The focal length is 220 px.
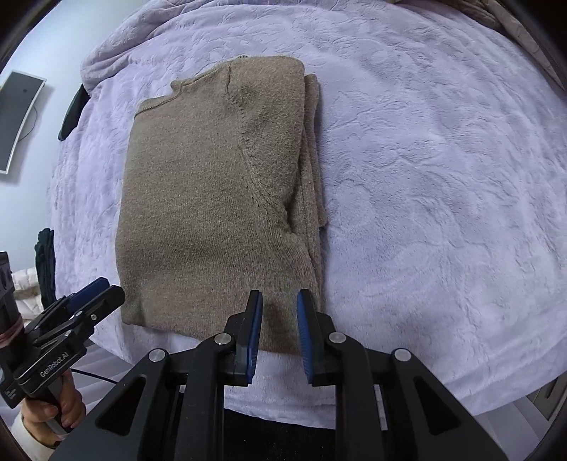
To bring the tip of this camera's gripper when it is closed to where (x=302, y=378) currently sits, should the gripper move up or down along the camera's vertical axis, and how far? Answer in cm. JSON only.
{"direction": "down", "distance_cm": 6.8}

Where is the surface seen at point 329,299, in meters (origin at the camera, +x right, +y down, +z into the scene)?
(0.036, 0.040, 0.143)

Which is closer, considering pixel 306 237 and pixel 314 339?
pixel 314 339

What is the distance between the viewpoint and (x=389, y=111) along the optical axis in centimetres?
14.1

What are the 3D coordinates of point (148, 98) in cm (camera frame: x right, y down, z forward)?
(-21.0, -23.2, 24.9)

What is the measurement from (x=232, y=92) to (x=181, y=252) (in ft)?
0.458

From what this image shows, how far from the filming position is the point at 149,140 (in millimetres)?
182

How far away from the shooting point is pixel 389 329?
0.415ft

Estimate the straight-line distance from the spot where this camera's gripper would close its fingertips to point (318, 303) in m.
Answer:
0.026

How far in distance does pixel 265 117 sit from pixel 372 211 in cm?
10.0

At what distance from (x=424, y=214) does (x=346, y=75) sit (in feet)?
0.484

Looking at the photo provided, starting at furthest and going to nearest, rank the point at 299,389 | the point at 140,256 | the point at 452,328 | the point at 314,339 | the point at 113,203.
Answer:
1. the point at 113,203
2. the point at 140,256
3. the point at 299,389
4. the point at 452,328
5. the point at 314,339

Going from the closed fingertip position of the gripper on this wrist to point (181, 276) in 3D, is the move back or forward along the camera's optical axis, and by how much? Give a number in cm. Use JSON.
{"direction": "forward", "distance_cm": 3.6}

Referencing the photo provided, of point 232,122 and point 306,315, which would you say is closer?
point 306,315

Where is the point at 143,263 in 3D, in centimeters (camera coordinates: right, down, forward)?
(-12.3, 2.0, 17.2)

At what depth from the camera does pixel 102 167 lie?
28.3 centimetres

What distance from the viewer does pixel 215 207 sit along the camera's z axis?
0.494 ft

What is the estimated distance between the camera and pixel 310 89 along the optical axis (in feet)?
0.493

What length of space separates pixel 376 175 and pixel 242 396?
21.8 cm

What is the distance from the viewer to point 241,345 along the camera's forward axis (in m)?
0.074

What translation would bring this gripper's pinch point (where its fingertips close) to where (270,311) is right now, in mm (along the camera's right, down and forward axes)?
(-6, 10, 11)

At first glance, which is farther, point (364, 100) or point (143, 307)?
point (143, 307)

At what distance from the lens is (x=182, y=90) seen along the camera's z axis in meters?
0.187

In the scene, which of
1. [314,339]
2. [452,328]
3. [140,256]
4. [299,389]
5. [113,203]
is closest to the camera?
[314,339]

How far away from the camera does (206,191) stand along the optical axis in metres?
0.154

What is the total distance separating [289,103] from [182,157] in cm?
10.2

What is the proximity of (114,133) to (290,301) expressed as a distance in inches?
16.22
